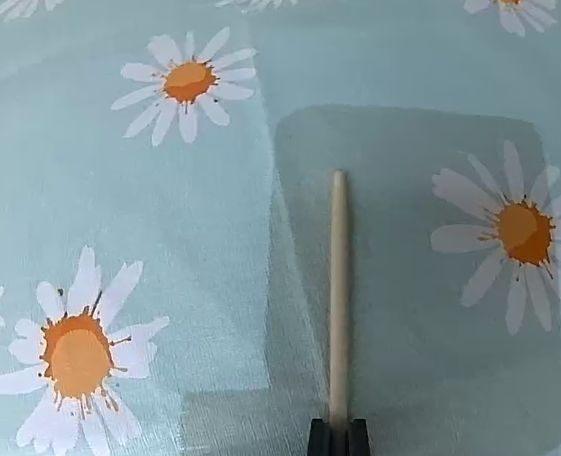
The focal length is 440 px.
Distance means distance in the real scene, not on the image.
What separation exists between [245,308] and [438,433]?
70mm

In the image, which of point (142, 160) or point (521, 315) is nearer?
point (521, 315)

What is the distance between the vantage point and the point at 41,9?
0.18 meters

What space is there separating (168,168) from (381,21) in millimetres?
104

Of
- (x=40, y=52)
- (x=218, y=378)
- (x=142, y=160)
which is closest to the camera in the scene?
(x=218, y=378)

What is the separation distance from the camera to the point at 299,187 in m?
0.14

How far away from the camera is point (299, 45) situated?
0.544ft

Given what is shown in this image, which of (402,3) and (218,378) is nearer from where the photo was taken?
(218,378)

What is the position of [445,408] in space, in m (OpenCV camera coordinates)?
(0.050, 0.054, 0.120)

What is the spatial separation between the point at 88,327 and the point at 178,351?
3.2cm

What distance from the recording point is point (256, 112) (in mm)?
155

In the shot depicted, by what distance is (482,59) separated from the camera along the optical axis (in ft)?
0.54

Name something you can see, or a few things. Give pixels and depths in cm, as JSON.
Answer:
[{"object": "pale wooden chopstick", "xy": [338, 289], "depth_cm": 13.3}, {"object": "daisy tablecloth", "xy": [65, 187], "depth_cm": 14.9}]

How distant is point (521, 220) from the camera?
0.14 meters

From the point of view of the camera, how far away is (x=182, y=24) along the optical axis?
0.565 ft

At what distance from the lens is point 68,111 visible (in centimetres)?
16.0

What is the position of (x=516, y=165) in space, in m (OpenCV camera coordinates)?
(0.085, -0.027, 0.147)

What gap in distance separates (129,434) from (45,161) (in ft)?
0.34
